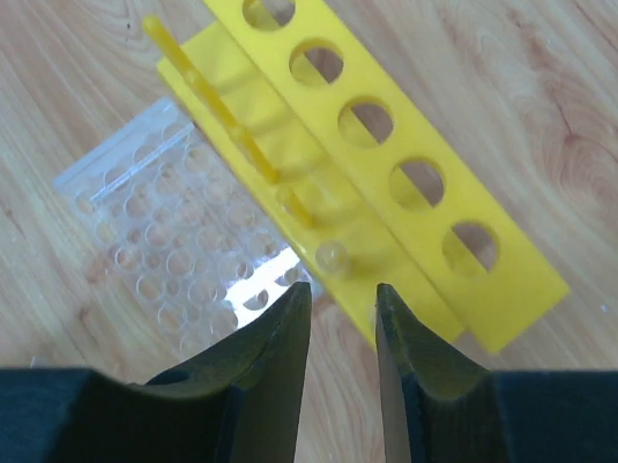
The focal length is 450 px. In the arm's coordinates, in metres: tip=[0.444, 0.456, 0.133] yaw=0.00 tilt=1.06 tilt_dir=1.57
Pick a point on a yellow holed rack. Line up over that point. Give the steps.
Yellow holed rack: pixel (284, 126)
Where the gripper would land: (348, 305)
Gap right in the picture ≈ -0.037 m
Gap up in the picture ≈ 0.101 m
Picture right, in the arm's axes = (cos(yaw), sin(yaw)) = (cos(0.00), sin(0.00)) = (1.000, 0.000)
Picture up, in the arm's axes = (-sin(yaw), cos(yaw)) = (0.000, 1.000)
Move = gap right · picture right + gap up · picture up = -0.037 · (1.000, 0.000) + 0.101 · (0.000, 1.000) = (-0.037, 0.101) m
Target = tip + move = (0.444, 0.456) + (-0.037, 0.101) = (0.407, 0.557) m
Distance to move = √((-0.037)² + 0.101²) = 0.108 m
Lined up already (within 0.02 m)? 0.108 ≥ 0.02, so no
